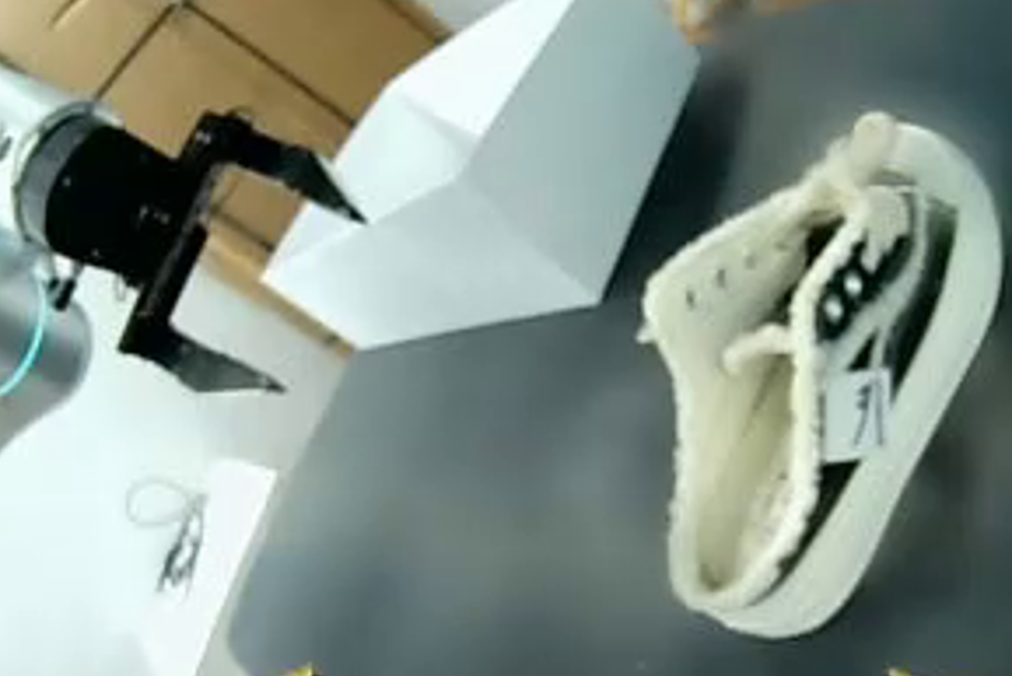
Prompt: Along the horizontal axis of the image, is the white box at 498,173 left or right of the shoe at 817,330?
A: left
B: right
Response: A

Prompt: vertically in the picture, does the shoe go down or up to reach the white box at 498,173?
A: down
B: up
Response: B

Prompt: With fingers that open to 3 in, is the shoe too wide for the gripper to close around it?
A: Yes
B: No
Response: A

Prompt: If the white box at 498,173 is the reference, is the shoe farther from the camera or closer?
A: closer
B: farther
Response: A

